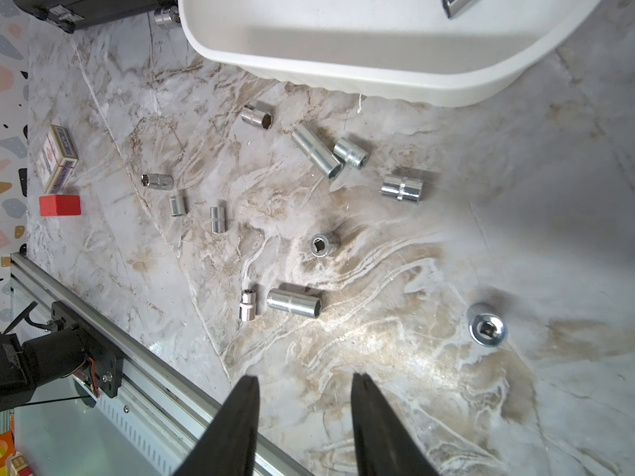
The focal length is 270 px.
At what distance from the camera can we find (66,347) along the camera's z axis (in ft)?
1.233

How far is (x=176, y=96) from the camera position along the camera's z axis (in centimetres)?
29.1

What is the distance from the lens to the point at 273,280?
0.253m

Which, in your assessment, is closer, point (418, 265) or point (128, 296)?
point (418, 265)

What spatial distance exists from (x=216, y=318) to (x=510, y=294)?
0.264 metres

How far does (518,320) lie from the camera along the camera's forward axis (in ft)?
0.574

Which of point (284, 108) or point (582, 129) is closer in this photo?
point (582, 129)

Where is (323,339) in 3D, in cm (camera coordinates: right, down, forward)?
(0.5, 8.3, 23.5)

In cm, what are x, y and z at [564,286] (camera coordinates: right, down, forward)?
(14.6, 2.7, 16.4)

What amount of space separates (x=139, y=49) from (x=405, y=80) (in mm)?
348

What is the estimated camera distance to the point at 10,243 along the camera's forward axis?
52.7 centimetres

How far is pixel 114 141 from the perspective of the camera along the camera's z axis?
0.348 m

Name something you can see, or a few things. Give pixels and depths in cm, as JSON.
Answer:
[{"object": "bench", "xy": [425, 390], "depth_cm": 20.2}]

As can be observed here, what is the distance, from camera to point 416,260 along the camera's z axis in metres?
0.198

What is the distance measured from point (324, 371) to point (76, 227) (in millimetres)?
443

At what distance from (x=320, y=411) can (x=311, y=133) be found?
225 mm

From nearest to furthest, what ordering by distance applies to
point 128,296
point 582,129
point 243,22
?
point 582,129
point 243,22
point 128,296

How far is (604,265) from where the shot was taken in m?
0.157
